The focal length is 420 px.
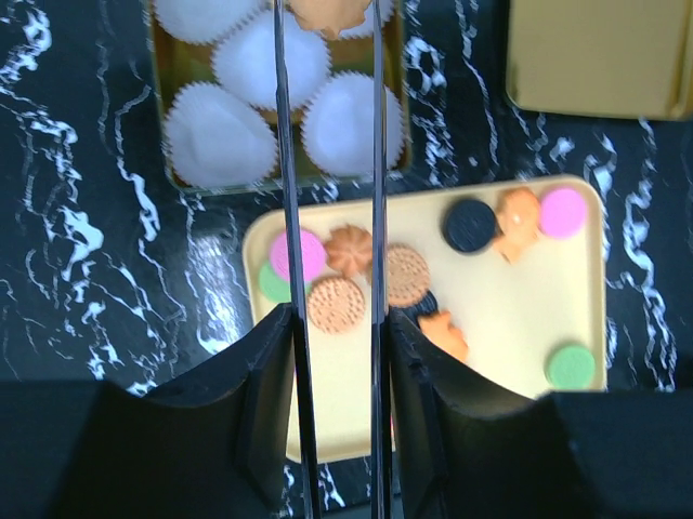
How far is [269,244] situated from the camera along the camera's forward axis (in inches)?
13.40

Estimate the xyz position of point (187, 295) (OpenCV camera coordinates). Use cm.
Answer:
(-13.2, 2.7, 34.7)

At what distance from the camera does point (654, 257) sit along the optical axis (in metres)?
0.39

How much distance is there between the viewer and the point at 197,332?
0.35 metres

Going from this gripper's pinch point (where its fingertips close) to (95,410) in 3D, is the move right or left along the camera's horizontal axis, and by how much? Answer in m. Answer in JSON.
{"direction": "left", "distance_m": 0.019}

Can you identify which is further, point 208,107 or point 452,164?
point 452,164

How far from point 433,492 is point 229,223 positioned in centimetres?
30.0

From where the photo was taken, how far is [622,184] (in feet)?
1.23

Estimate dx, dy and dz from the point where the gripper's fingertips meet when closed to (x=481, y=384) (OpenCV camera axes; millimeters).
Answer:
(28, 4, -67)

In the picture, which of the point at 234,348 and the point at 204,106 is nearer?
the point at 234,348

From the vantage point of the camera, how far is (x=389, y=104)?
311mm

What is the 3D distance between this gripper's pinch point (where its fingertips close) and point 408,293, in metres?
0.20

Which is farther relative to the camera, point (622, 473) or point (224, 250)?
point (224, 250)

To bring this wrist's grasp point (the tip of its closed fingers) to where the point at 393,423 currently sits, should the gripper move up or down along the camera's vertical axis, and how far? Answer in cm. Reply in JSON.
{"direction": "down", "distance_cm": 3.0}

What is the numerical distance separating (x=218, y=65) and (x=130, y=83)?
0.08m

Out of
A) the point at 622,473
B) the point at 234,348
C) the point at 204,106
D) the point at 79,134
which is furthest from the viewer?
the point at 79,134

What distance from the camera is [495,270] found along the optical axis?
1.211ft

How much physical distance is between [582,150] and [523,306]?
0.14 meters

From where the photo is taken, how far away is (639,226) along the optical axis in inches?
15.01

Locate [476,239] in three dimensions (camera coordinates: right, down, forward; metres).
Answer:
(0.107, -0.020, 0.352)

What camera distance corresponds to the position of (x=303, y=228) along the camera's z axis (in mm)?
344

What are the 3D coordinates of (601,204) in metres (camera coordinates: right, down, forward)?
(0.217, -0.050, 0.359)

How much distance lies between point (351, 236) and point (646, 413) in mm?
313

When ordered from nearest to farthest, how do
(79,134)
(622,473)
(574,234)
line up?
(622,473) < (79,134) < (574,234)

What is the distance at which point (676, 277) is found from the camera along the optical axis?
39.3 centimetres

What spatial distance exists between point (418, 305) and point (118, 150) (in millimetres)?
268

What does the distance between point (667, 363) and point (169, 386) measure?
481mm
